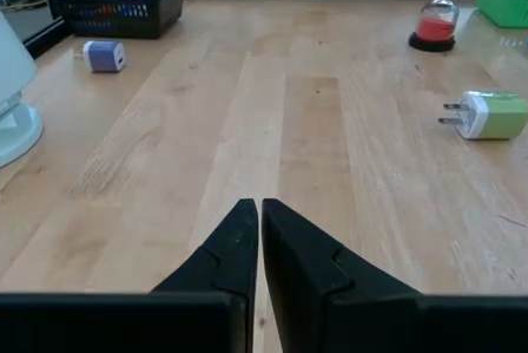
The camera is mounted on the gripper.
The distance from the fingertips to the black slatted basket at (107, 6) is 42.8cm.
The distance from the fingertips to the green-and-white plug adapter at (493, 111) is 22.7cm.
